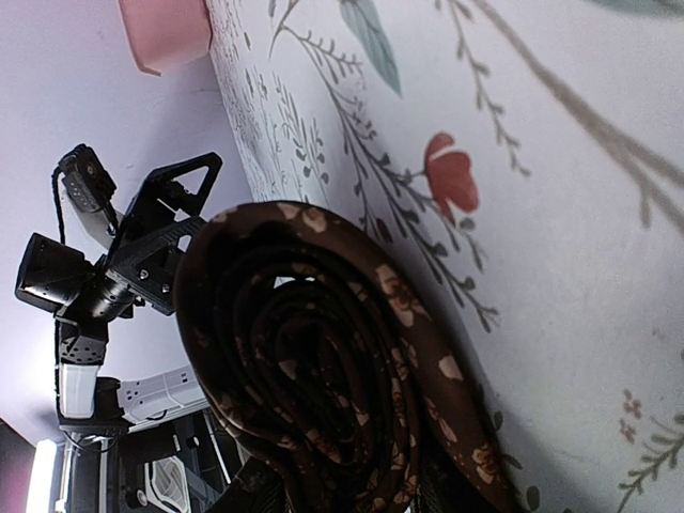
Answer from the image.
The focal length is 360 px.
From the viewpoint of this photo, the surface at (641, 271) is 2.2 cm away.
Out of the surface at (326, 450) and the surface at (246, 67), closest to the camera is the surface at (326, 450).
The z-distance from the camera to the surface at (32, 308) is 58.8 cm.
In this image, the depth of the surface at (302, 91) is roughly 9.2 cm.
The camera is separated from the surface at (314, 138) by 9.9 cm.
The surface at (294, 438) appears at a camera distance of 7.3 cm.
